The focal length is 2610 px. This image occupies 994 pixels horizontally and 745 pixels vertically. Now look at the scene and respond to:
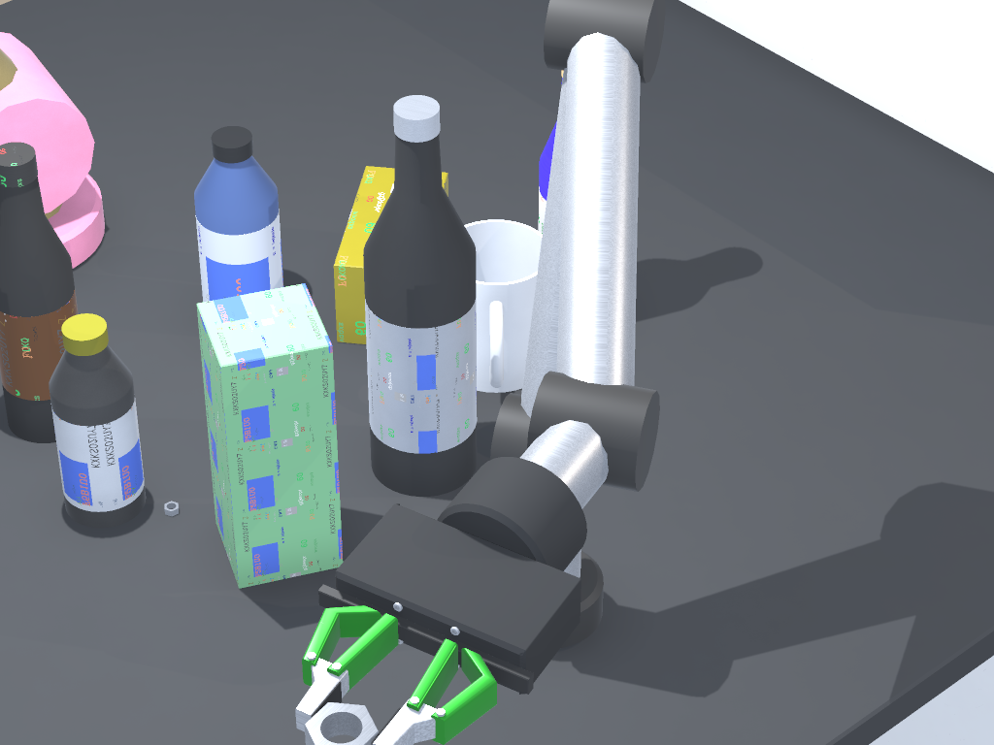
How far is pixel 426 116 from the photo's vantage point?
5.491 feet

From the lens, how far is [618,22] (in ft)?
5.122

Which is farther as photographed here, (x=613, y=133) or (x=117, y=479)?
(x=117, y=479)

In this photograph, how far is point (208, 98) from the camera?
7.371 feet

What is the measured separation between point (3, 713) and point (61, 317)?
299 millimetres

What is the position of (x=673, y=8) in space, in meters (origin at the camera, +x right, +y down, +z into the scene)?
(0.160, -0.331, 2.366)

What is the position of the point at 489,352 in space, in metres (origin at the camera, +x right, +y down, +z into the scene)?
(-0.005, -0.015, 1.909)

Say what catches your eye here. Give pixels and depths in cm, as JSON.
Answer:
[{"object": "bottle", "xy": [96, 428], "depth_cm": 175.8}]

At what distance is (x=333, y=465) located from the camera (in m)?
1.724

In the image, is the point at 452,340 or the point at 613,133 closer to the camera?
the point at 613,133

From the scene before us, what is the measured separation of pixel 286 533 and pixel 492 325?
0.228 metres

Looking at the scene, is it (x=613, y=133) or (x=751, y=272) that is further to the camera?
(x=751, y=272)

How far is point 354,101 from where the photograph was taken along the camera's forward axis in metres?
2.243

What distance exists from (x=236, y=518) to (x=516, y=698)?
0.222 meters

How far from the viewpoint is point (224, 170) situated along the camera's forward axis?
190.6 cm

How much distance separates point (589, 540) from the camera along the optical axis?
1.805 meters

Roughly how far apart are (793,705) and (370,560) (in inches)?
16.94

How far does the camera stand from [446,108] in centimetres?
223.5
